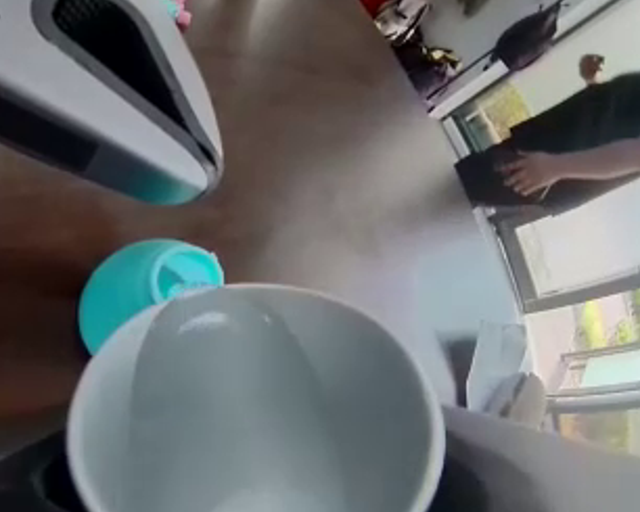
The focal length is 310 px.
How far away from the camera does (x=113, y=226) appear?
8.05 inches

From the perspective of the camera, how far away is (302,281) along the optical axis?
0.986ft

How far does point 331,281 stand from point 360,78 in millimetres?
364

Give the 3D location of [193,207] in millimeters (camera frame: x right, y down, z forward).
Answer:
(-107, -41, 251)

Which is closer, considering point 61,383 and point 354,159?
point 61,383

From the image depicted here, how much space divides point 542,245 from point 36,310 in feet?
9.383

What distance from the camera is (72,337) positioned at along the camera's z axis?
0.168 metres

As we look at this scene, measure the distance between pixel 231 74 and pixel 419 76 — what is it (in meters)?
2.133

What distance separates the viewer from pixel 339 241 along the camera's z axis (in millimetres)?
346

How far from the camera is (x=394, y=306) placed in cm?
37.1

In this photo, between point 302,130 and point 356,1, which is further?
point 356,1

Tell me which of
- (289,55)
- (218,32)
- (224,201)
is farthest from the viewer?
(289,55)

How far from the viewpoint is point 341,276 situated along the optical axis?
333 millimetres

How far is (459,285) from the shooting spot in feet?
1.564

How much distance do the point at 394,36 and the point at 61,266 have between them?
258.2cm

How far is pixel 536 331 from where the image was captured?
2.507m

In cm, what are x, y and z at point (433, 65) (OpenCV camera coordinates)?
(82.0, -127.4, 194.0)

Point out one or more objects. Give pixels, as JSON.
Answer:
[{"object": "teal container", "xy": [143, 295]}]
